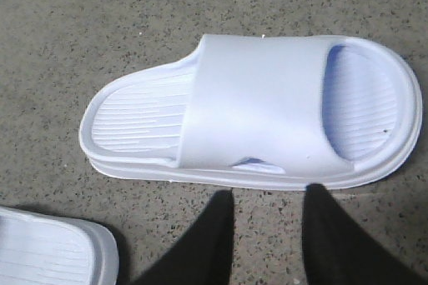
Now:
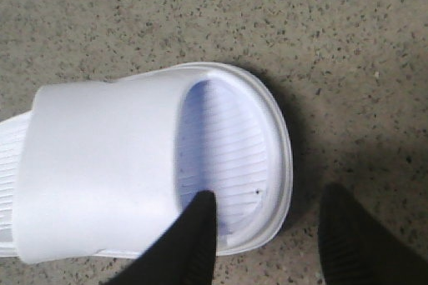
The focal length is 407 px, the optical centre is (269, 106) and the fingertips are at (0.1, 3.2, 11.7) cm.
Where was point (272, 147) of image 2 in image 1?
[407, 94]
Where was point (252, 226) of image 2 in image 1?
[378, 156]
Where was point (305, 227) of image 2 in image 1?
[418, 174]
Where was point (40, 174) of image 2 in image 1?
[208, 94]
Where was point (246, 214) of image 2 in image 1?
[371, 149]
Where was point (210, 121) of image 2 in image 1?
[340, 80]
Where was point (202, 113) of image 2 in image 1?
[332, 74]
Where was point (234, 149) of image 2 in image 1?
[361, 102]
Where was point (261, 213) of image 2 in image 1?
[388, 147]
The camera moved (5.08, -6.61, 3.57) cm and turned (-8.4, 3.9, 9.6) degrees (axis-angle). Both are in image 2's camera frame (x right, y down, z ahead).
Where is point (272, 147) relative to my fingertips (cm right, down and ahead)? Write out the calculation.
In image 1: (407, 94)
Lens distortion: small
Without the rotation = (407, 94) rotated by (8.4, -3.9, -9.6) degrees = (370, 14)
Disparity in y = 14 - 147 = -133 px
Pixels from centre = 14 - 106 = -92 px
Depth = (focal length · move down - pixels from centre · move ahead) / disparity = (407 · (-6.61) - (-92) · 3.57) / (-133) = (-2690.27 - (-328.44)) / (-133) = -2361.83 / (-133) = 17.8 cm
Right of the camera = (x - centre x) · depth / focal length = (272 - 269) · 17.8 / 407 = 0.1 cm
Down from the camera = (y - centre y) · depth / focal length = (147 - 106) · 17.8 / 407 = 1.8 cm
Offset = (right, down, depth) - fingertips = (0.1, 1.8, 17.8) - (0.1, 3.2, 11.7) = (0.0, -1.4, 6.1) cm
Would closing now pinch that exact spot? no
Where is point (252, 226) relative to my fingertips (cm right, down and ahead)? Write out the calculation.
In image 1: (378, 156)
Lens distortion: small
Without the rotation = (378, 156) rotated by (8.4, -3.9, -9.6) degrees = (350, 80)
Disparity in y = 80 - 226 = -146 px
Pixels from centre = 80 - 106 = -26 px
Depth = (focal length · move down - pixels from centre · move ahead) / disparity = (407 · (-6.61) - (-26) · 3.57) / (-146) = (-2690.27 - (-92.82)) / (-146) = -2597.45 / (-146) = 17.8 cm
Right of the camera = (x - centre x) · depth / focal length = (252 - 269) · 17.8 / 407 = -0.7 cm
Down from the camera = (y - centre y) · depth / focal length = (226 - 106) · 17.8 / 407 = 5.2 cm
Offset = (right, down, depth) - fingertips = (-0.7, 5.2, 17.8) - (0.1, 3.2, 11.7) = (-0.8, 2.0, 6.1) cm
Would closing now pinch that exact spot? no
